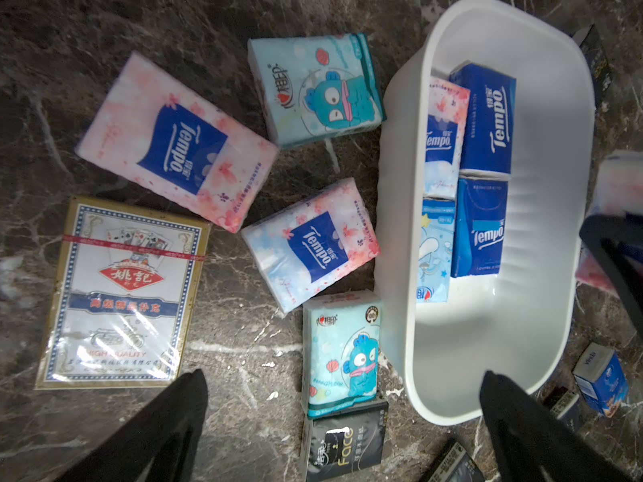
Which way should the camera turn, left or right, for the white storage box near (499,325) to still be visible after whatever is at the centre of the current view has left the frame?
(A) right
(B) left
A
Which image half, left or right, should the arm drop a lid in so it shares a side with the part of the white storage box near (499,325)?
(A) left
(B) right
B
